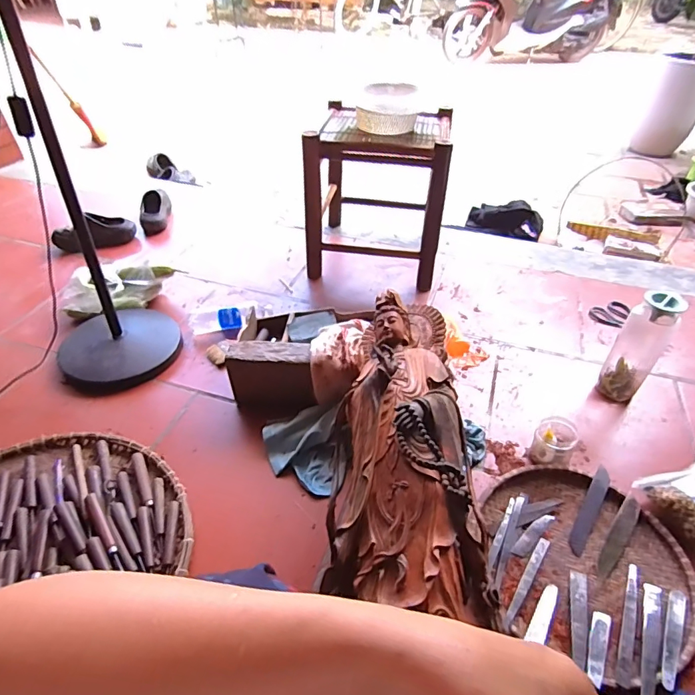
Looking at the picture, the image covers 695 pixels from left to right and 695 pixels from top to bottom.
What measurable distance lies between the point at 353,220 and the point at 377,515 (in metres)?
1.326

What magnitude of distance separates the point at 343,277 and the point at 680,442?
0.953 meters

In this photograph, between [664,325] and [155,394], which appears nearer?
[664,325]

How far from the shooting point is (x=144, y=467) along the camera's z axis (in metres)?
0.840

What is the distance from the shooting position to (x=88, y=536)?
2.372 feet

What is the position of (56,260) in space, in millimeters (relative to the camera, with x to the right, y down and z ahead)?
(-936, -278, 1486)

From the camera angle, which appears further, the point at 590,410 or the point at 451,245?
the point at 451,245

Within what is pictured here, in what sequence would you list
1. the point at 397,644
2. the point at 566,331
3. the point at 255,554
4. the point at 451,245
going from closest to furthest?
1. the point at 397,644
2. the point at 255,554
3. the point at 566,331
4. the point at 451,245

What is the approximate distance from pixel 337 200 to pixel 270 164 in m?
1.125

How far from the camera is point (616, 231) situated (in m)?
1.747

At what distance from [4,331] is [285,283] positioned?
74.0 cm

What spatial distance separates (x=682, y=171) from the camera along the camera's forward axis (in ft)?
7.287

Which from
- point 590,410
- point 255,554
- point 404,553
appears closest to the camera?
point 404,553

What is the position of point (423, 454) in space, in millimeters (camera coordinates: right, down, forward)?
(103, 145, 603)

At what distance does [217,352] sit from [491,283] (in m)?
0.818

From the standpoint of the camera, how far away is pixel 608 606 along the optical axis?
65.5cm

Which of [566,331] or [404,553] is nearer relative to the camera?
[404,553]

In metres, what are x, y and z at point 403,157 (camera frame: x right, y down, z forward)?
(0.148, -0.500, 1.216)

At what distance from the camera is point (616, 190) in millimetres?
2133

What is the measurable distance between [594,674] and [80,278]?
132.5 cm

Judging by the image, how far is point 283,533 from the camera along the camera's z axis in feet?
2.514

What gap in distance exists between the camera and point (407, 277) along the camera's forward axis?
4.441 ft

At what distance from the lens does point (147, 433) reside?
0.921m
